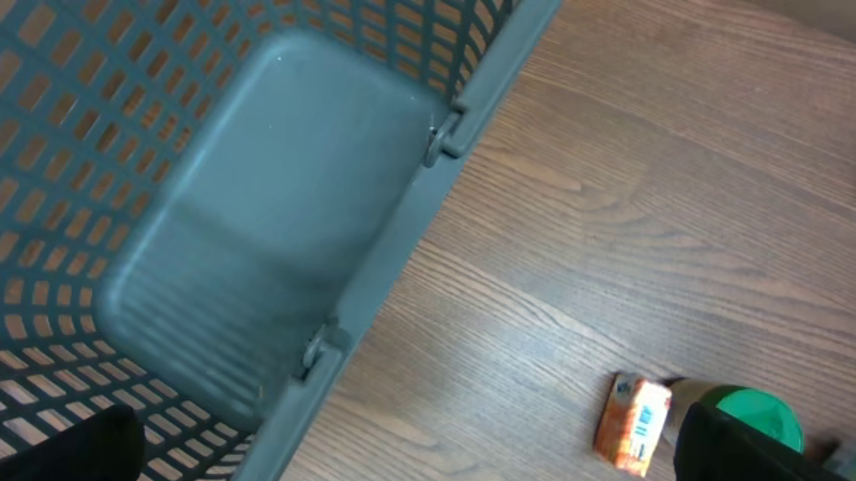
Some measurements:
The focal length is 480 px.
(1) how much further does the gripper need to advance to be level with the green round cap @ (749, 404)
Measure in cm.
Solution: approx. 19.8 centimetres
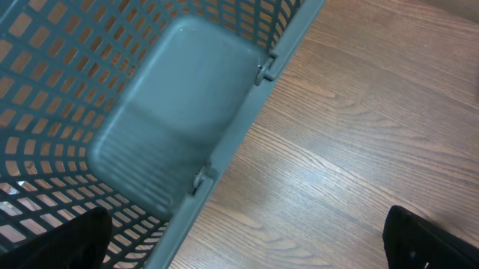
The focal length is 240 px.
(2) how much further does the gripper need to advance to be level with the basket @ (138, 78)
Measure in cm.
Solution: approx. 40.0 centimetres
